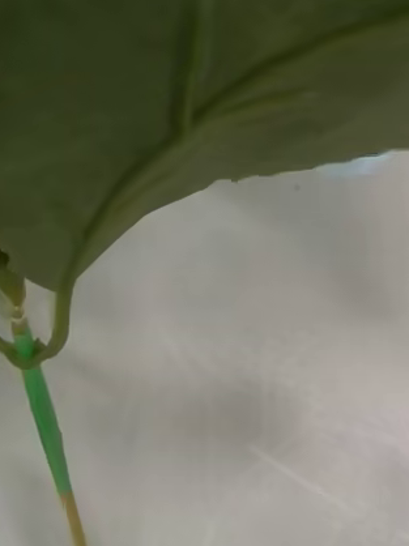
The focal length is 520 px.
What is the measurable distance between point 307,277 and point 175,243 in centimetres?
3.3

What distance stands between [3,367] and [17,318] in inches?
0.54

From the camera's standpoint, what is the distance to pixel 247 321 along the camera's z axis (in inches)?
5.02

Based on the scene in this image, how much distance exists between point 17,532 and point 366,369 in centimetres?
10.3

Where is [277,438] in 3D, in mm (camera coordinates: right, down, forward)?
(19, 43, 138)

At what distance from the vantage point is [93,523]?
14.3 centimetres

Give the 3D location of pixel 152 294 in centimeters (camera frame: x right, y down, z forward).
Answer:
(-1.3, 0.5, 12.4)

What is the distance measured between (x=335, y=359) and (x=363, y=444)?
0.027m

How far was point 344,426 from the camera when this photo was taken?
5.42 inches

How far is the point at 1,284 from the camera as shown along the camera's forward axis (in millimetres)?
122

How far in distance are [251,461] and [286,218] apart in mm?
66

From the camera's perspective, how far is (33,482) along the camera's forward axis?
0.453 ft

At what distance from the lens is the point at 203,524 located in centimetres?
14.4

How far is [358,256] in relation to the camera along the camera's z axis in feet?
0.407

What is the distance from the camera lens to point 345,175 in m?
0.118

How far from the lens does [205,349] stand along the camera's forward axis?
12.9cm

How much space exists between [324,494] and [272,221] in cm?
7.8

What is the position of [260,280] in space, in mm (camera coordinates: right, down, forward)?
(14, 2, 125)
